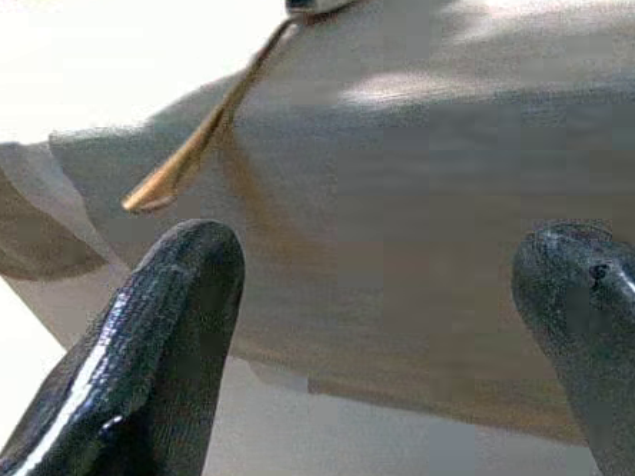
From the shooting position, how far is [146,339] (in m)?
0.067

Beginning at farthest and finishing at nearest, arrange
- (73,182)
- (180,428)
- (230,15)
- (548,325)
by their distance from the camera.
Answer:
1. (230,15)
2. (73,182)
3. (548,325)
4. (180,428)

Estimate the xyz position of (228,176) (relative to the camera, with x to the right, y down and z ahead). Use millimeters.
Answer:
(-32, -22, 209)

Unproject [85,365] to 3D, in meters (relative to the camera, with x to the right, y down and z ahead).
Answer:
(-0.026, 0.014, 0.065)

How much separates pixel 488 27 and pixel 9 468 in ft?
0.567

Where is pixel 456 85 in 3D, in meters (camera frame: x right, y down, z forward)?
(0.038, -0.042, 0.155)

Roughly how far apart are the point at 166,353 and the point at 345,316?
17.5cm

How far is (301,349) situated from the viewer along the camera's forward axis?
27.2cm

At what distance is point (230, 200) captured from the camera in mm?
217

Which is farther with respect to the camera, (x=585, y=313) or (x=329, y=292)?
(x=329, y=292)

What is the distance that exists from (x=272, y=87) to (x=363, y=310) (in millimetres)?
93

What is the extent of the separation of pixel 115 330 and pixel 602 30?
0.147m

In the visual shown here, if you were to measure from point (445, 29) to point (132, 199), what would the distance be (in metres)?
0.116

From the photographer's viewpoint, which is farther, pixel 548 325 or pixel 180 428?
pixel 548 325

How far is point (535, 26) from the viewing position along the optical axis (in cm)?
16.8

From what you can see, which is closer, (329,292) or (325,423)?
(329,292)

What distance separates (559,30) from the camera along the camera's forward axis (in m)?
0.160

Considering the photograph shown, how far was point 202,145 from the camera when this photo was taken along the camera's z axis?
0.191m

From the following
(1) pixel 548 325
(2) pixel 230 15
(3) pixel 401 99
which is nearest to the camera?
(1) pixel 548 325

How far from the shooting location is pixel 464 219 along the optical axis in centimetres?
17.6

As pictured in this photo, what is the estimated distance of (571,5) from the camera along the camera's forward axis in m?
0.171

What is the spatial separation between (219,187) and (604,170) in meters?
0.131

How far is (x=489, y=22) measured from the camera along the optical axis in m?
0.183
